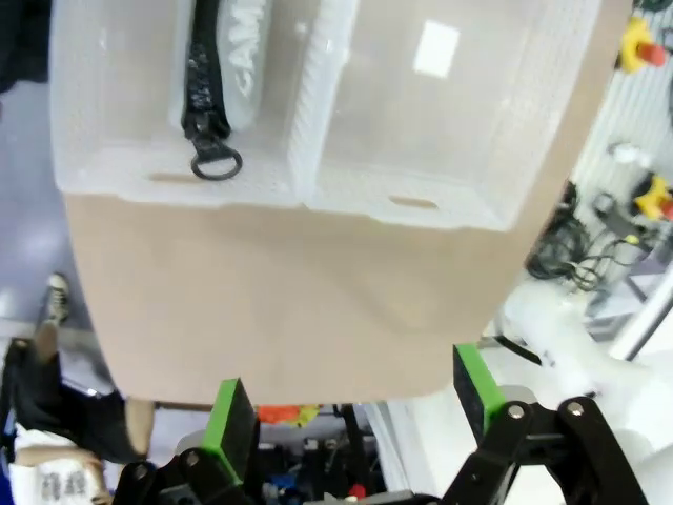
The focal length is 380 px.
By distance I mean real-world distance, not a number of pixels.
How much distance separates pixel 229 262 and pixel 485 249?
32.0 centimetres

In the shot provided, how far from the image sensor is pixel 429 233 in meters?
0.443

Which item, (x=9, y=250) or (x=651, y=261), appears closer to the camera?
(x=651, y=261)

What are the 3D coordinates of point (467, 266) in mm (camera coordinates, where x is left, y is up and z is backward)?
(-171, -11, -488)

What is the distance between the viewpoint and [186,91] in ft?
0.723

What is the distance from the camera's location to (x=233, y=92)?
0.236 meters

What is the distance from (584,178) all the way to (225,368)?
2.277 feet

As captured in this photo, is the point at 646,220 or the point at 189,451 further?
the point at 646,220

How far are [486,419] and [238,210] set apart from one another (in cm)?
33.7

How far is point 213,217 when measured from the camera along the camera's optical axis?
38.2cm

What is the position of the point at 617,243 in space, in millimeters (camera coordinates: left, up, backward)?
(-609, 32, -677)

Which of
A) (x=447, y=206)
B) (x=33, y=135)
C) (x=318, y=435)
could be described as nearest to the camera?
(x=447, y=206)

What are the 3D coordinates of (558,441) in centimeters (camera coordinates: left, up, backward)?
(-5.8, -4.8, -8.1)

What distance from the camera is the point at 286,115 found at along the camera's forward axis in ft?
1.075

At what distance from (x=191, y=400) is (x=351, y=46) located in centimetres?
56.3

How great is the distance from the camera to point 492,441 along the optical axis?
0.079 metres

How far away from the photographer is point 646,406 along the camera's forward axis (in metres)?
0.429

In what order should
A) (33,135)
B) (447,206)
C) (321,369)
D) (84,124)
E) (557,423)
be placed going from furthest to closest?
(33,135) → (321,369) → (447,206) → (84,124) → (557,423)

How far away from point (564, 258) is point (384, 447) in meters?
1.529

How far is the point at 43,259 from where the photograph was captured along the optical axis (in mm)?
1287

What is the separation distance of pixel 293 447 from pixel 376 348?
8.013 feet

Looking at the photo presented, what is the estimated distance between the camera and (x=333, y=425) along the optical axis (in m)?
2.451

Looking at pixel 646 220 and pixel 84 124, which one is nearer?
pixel 84 124
